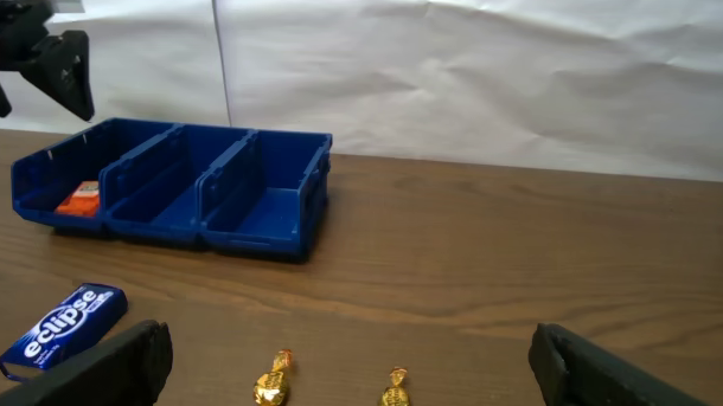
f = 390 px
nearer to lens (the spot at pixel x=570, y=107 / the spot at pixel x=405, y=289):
spot at pixel x=405, y=289
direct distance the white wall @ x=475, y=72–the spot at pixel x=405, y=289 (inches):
13
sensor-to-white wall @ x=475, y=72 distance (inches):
21
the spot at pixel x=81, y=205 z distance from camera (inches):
16
